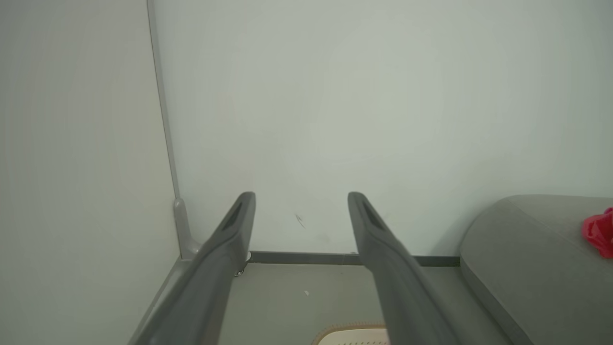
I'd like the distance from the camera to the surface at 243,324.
Close to 564 millimeters.

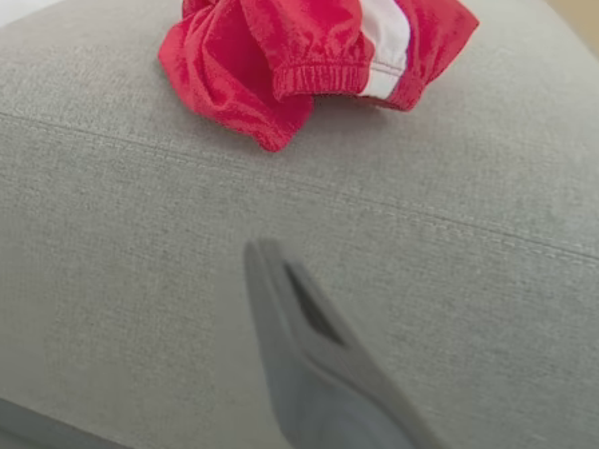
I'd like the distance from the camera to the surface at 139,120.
Close to 381 millimeters.

